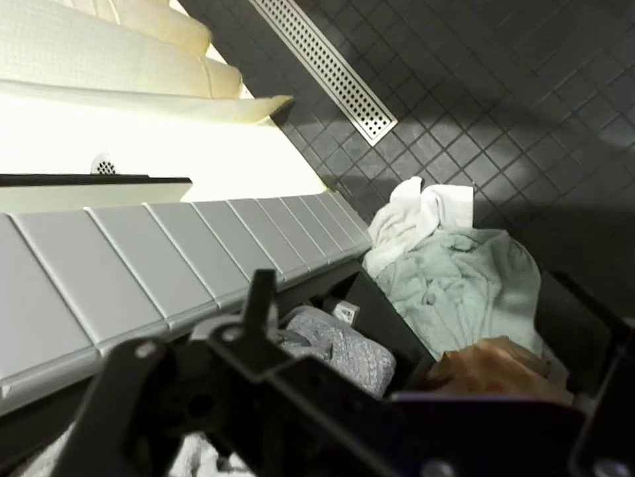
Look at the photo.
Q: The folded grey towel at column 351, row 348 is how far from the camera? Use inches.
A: Around 24.3 in.
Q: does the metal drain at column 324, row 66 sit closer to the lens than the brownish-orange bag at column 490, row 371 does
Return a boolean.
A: False
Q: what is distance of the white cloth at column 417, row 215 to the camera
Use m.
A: Around 0.984 m.
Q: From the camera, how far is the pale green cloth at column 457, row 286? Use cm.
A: Around 92.2 cm.
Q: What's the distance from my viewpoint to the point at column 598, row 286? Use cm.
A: Around 93.1 cm.
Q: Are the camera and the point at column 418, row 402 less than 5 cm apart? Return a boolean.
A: False
